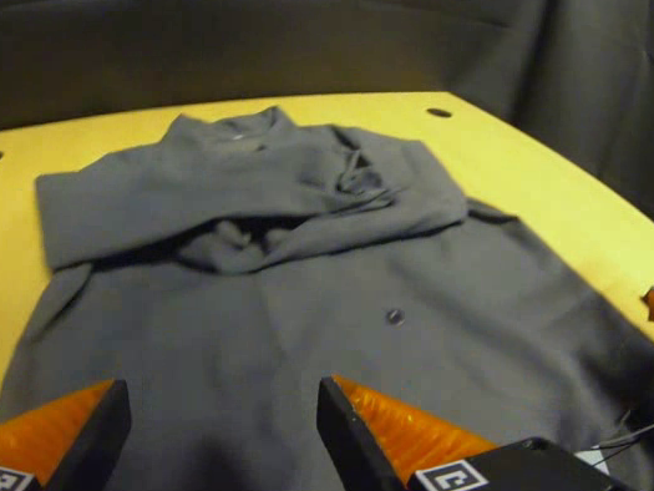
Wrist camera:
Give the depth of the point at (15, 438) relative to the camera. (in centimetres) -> 7.3 cm
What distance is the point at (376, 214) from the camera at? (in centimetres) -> 37.5 cm
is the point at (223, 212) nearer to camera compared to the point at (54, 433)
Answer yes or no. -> no
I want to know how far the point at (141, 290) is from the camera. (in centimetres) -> 29.9 cm
